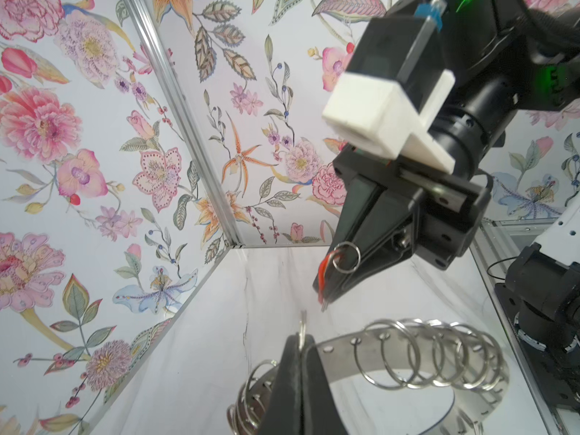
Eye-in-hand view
Query: Which has the larger depth value, pixel (318, 66) or pixel (159, 196)?
Result: pixel (159, 196)
Query: Tell me which of pixel (567, 36) and pixel (404, 23) sits nearer to the lens.
Result: pixel (404, 23)
Query: Seen from the camera, which is farther off, pixel (41, 260) or pixel (343, 247)?
Result: pixel (41, 260)
Query: Camera-to-pixel (323, 348) range?
Result: 99 mm
Query: what is distance between pixel (323, 348) and pixel (318, 66)
Result: 615 mm
Query: Pixel (343, 247) and pixel (404, 23): distance?
Result: 114 mm
